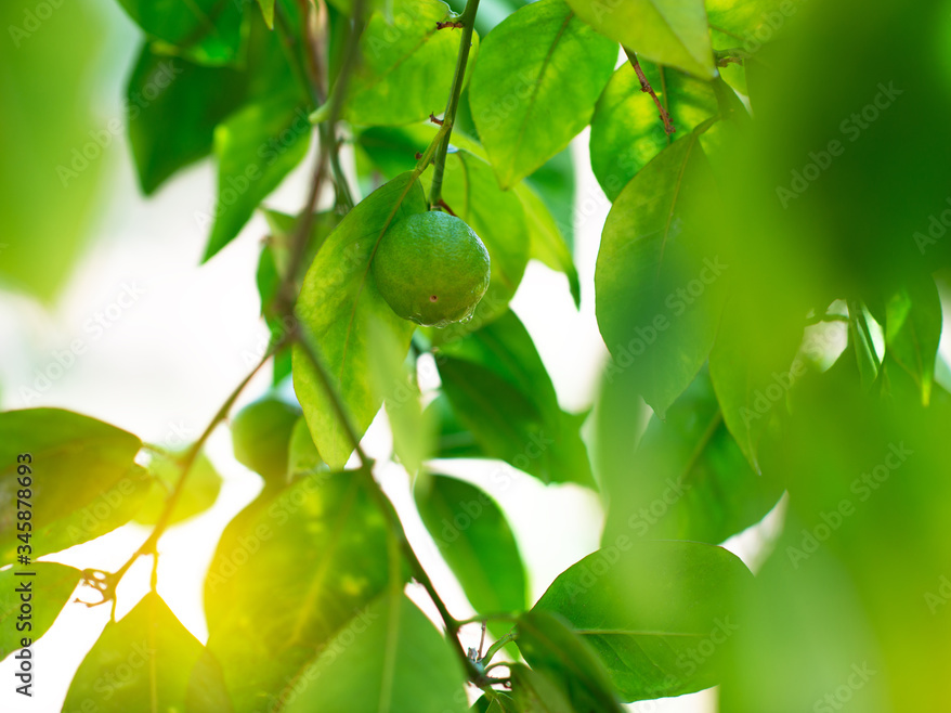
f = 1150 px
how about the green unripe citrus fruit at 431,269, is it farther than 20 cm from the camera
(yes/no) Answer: Yes
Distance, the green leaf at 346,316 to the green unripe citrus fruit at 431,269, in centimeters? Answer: Estimated: 3.1 cm.
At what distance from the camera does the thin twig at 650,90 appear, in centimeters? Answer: It's roughly 33.4 cm from the lens.
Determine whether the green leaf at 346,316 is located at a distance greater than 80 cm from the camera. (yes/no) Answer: No
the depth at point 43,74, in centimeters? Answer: I'd say 32.9 cm.
